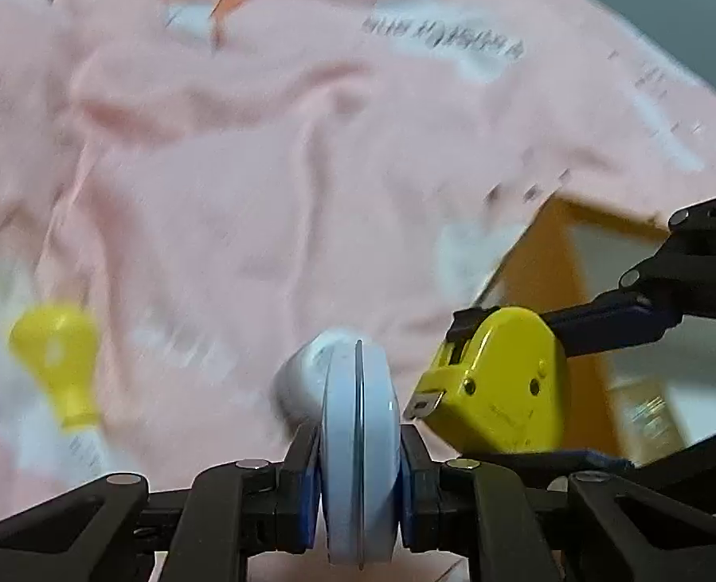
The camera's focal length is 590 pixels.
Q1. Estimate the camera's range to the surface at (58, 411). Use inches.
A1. 7.8 inches

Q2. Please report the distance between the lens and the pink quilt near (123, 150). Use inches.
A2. 12.3 inches

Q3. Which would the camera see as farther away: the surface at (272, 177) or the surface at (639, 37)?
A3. the surface at (639, 37)

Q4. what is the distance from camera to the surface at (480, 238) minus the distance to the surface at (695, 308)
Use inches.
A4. 8.8 inches

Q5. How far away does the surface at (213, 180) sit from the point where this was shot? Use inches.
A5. 12.4 inches

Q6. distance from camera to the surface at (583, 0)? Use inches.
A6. 44.1 inches

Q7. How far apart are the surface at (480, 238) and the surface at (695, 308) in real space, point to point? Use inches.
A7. 8.9 inches

